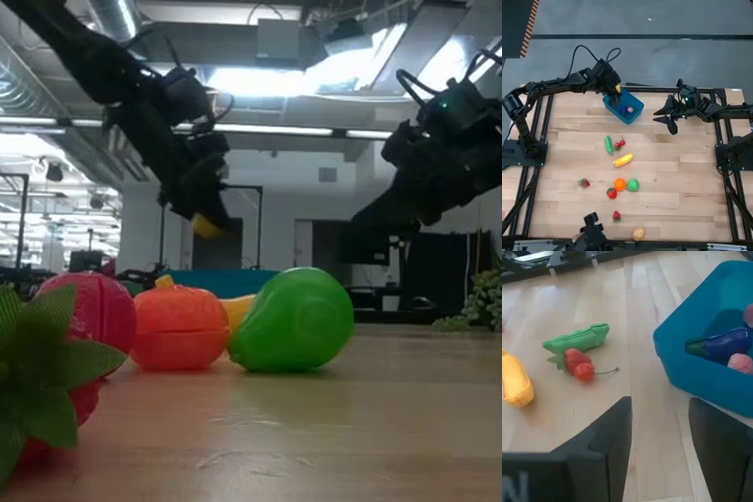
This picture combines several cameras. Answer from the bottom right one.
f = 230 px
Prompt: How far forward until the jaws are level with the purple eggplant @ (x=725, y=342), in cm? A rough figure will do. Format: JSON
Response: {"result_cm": 16}

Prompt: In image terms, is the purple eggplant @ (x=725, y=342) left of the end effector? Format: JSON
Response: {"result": false}

